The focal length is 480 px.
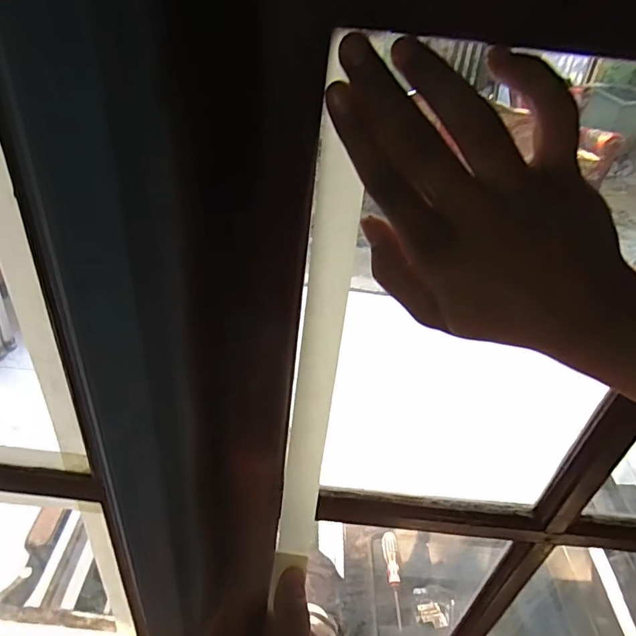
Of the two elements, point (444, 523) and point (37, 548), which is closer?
point (444, 523)

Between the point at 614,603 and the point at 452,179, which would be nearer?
the point at 452,179

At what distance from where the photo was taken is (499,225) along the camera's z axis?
0.213 metres

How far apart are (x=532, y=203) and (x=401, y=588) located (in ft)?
3.725

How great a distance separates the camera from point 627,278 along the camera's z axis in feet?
0.804

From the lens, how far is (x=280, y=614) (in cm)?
32.5

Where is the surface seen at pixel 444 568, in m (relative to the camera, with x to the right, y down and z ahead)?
(0.422, 0.838, 1.612)

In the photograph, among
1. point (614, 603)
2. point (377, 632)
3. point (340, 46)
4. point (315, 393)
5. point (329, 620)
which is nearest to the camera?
point (340, 46)

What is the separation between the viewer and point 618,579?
4.249ft

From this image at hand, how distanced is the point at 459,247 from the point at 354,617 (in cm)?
110.4

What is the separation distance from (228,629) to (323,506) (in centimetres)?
12.4

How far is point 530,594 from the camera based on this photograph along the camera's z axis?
113.3cm

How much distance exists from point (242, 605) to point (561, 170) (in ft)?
1.083

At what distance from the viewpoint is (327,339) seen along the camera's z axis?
28.3 centimetres

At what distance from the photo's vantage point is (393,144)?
0.218 m

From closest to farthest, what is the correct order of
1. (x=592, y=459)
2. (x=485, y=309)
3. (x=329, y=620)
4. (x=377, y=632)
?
(x=485, y=309) < (x=592, y=459) < (x=329, y=620) < (x=377, y=632)

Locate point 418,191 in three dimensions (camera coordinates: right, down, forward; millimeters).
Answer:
(46, -58, 220)

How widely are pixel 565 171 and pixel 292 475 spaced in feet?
0.803

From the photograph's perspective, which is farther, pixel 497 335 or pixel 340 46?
pixel 497 335

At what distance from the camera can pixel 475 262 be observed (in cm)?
22.2

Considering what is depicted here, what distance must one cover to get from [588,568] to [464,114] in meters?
1.461

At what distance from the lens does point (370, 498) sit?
1.377ft

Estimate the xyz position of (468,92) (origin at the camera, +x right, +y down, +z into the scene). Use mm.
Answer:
(62, -93, 199)
